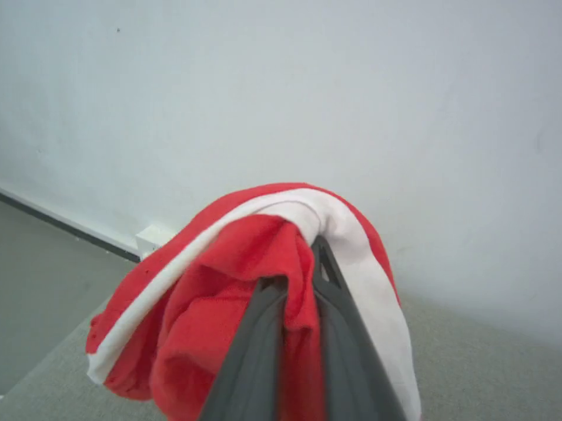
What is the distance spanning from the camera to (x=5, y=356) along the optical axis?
66.0 cm

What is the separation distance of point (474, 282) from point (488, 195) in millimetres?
161

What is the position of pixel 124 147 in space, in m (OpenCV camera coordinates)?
(-0.322, -0.132, 0.623)

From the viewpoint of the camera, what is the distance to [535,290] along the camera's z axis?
40.6 centimetres

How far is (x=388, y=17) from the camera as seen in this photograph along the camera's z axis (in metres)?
0.318

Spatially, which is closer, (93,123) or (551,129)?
(551,129)

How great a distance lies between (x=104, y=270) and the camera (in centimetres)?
87.4

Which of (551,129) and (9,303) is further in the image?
(9,303)

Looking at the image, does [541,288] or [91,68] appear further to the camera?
[91,68]

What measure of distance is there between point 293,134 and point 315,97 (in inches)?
2.65

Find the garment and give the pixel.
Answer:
(218,292)

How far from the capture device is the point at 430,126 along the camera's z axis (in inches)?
14.06

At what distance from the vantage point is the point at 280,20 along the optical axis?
0.371 metres

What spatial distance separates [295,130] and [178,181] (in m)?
0.291

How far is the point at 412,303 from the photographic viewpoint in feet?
1.626

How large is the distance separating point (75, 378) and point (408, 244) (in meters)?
0.449

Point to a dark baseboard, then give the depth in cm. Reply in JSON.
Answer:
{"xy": [24, 210], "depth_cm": 102.0}

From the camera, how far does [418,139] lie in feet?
1.219

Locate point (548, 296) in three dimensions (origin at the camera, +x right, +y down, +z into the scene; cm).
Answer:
(41.5, 13.6, 40.2)
